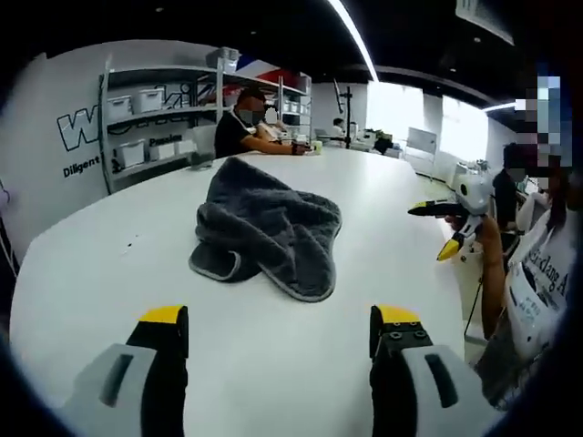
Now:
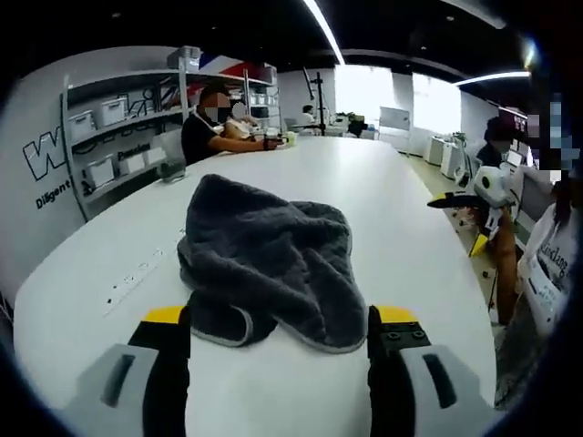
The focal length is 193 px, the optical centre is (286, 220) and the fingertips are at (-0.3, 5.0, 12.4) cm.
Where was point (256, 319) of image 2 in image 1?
[245, 261]
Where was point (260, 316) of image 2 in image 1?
[249, 262]
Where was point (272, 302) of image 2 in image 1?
[259, 249]
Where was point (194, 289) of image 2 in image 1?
[203, 238]
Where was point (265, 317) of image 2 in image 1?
[252, 263]
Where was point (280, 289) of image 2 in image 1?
[266, 239]
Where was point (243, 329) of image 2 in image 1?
[232, 266]
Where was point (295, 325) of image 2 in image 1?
[272, 268]
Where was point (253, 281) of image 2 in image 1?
[248, 231]
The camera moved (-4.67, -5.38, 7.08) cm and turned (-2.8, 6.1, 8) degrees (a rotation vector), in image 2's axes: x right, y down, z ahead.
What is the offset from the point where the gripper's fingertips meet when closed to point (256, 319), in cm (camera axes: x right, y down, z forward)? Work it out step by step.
Match in image 1: (245, 261)
Lens distortion: too large to triangulate
Estimated depth ≈ 19.4 cm
Right of the camera ≈ -3.3 cm
Down from the camera ≈ 11.1 cm
Offset = (right, down, depth) - fingertips = (-3.3, 11.1, 19.4) - (-0.3, 5.0, 12.4) = (-3.0, 6.1, 7.0) cm
If I closed now, would that point be between the fingertips? no
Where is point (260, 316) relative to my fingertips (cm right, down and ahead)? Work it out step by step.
Match in image 1: (249, 262)
Lens distortion: too large to triangulate
Estimated depth ≈ 19.8 cm
Right of the camera ≈ -2.9 cm
Down from the camera ≈ 10.9 cm
Offset = (right, down, depth) - fingertips = (-2.9, 10.9, 19.8) - (-0.3, 5.0, 12.4) = (-2.6, 5.9, 7.4) cm
If I closed now, would that point be between the fingertips? no
